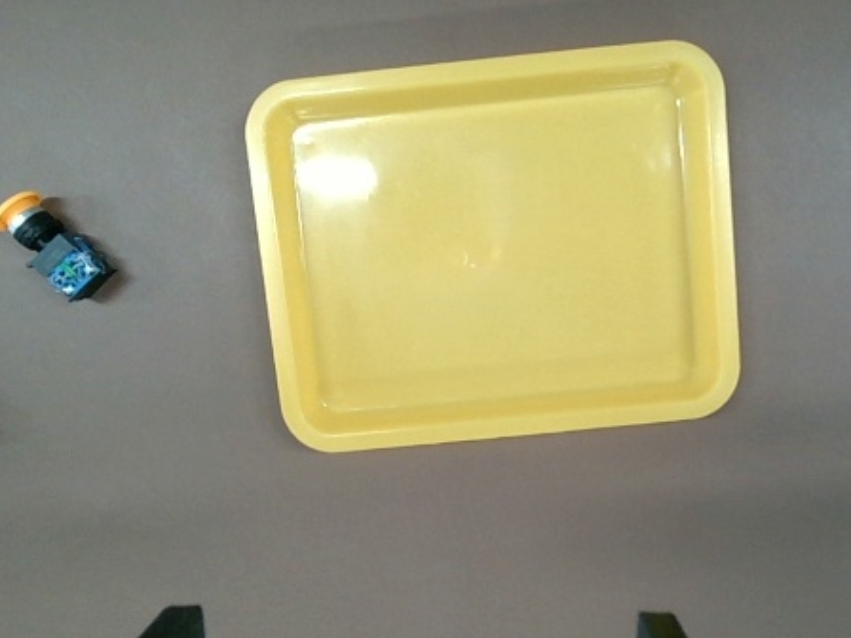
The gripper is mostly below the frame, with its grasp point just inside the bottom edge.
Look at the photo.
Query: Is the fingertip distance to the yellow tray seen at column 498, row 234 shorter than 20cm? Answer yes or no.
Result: no
